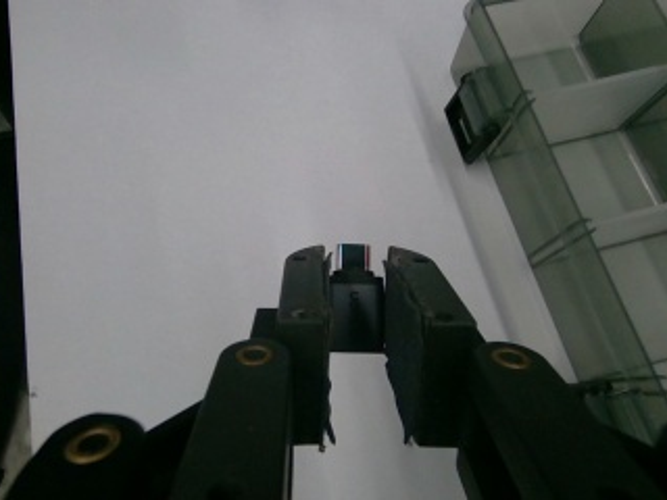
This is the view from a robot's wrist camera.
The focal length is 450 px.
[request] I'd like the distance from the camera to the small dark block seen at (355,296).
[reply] I'd say 0.089 m.
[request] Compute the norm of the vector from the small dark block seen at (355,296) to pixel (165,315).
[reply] 0.108 m or so.
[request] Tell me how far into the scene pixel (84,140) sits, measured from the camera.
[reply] It's 0.193 m away.
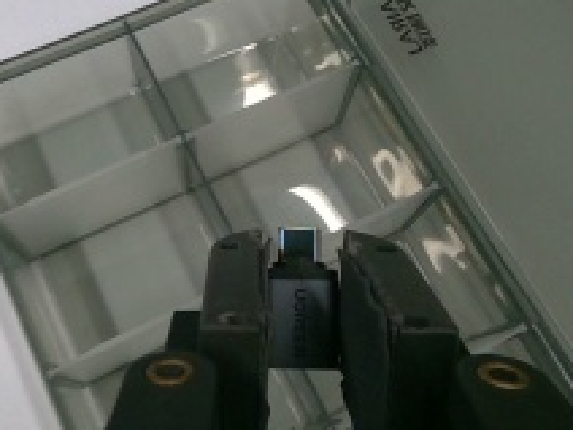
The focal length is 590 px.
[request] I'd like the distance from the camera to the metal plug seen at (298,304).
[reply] I'd say 0.085 m.
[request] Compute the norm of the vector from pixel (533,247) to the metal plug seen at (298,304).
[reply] 0.162 m or so.
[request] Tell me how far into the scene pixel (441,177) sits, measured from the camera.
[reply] It's 0.192 m away.
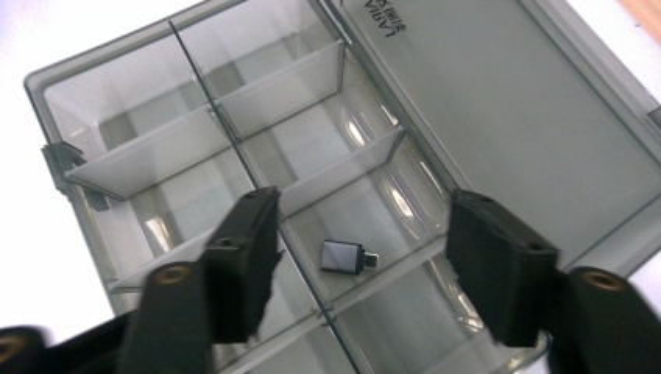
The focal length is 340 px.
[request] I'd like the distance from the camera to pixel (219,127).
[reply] I'd say 0.156 m.
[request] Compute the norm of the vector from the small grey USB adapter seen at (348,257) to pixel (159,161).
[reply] 0.098 m or so.
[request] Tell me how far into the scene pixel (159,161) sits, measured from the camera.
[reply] It's 0.155 m away.
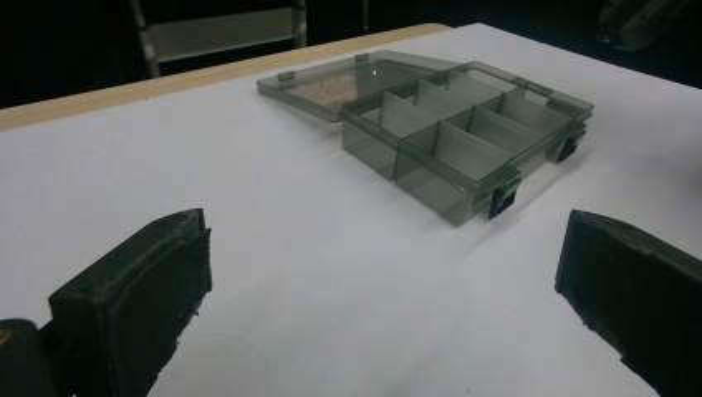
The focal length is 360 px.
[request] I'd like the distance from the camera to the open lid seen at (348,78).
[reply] I'd say 0.425 m.
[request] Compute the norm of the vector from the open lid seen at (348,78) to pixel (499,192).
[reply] 0.251 m or so.
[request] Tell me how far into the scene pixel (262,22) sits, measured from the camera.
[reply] It's 1.198 m away.
